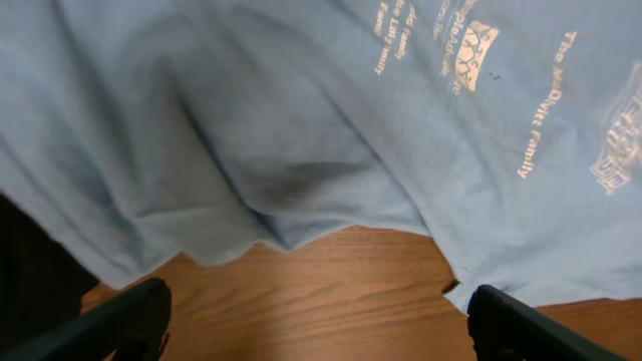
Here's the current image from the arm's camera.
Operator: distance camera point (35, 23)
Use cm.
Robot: I'd say 16.4 centimeters.
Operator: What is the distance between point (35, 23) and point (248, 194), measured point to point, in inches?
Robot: Estimated: 5.7 inches.
